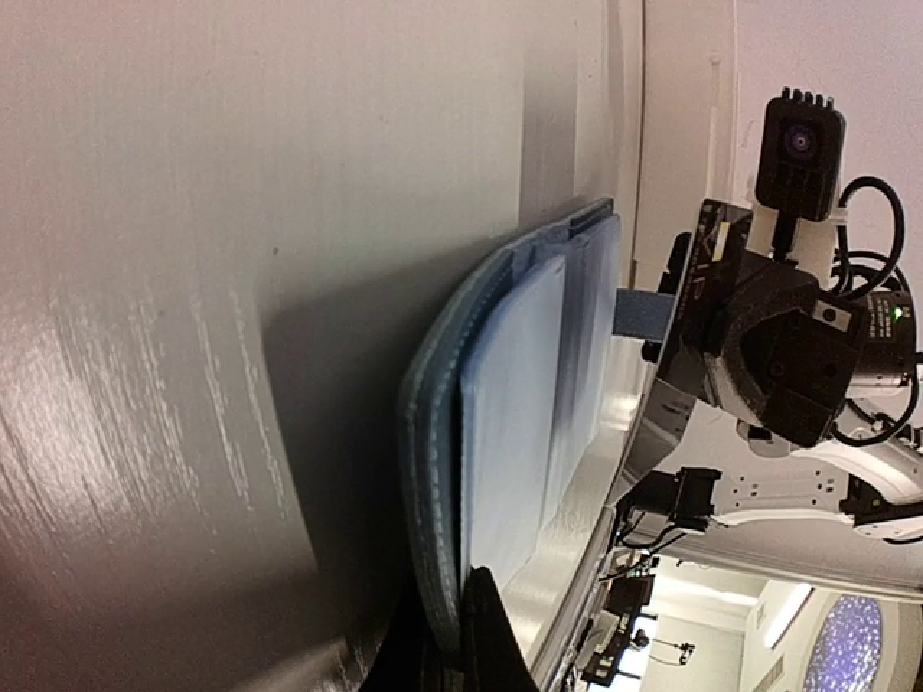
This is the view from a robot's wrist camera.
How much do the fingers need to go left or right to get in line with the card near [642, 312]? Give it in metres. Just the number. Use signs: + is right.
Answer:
+0.083
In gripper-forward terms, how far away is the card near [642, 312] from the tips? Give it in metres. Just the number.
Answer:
0.123
